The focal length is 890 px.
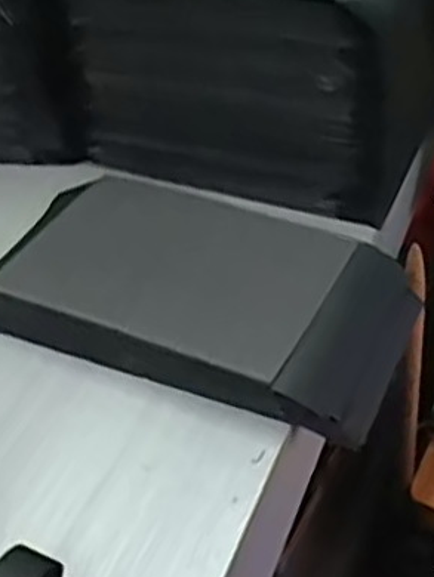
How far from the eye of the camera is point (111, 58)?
699mm

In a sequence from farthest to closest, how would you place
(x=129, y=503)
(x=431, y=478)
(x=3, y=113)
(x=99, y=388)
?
(x=431, y=478) > (x=3, y=113) > (x=99, y=388) > (x=129, y=503)

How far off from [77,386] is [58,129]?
0.259 m

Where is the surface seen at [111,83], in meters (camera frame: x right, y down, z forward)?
(-0.082, -0.161, 0.712)

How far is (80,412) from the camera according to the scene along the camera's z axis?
0.571 m

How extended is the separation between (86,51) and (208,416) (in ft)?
1.035

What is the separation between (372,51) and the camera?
0.626 meters

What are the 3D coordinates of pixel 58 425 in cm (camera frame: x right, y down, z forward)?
(-10.0, 8.7, 56.4)

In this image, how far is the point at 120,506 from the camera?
52.0 centimetres

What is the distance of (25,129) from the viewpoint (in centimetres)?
75.8

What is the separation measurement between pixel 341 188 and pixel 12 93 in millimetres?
279

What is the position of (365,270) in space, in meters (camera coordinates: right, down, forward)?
(0.103, -0.013, 0.613)

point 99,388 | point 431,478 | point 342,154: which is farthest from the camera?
point 431,478

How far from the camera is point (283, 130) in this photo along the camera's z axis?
2.234 feet

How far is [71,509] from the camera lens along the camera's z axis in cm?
51.6

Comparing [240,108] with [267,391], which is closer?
[267,391]

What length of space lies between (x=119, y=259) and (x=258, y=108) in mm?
158

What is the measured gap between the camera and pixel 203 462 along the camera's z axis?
53.9cm

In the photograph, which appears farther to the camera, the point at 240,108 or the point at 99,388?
the point at 240,108

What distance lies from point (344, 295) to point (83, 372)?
0.182 meters

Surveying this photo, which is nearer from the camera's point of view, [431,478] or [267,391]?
[267,391]

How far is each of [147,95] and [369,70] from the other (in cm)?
17.9

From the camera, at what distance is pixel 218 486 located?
52.6cm
